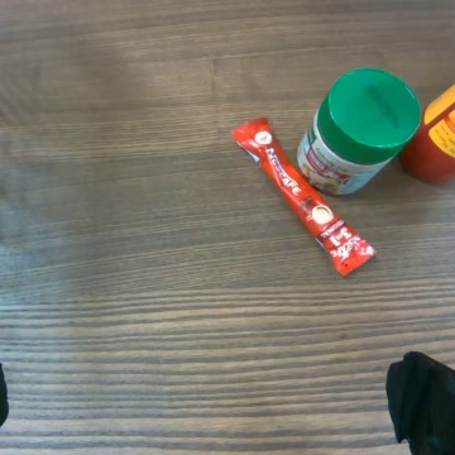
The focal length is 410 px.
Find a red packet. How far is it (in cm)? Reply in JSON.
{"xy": [349, 250], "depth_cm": 32.4}
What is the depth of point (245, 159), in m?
0.360
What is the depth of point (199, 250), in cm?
33.3
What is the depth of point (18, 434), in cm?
28.7
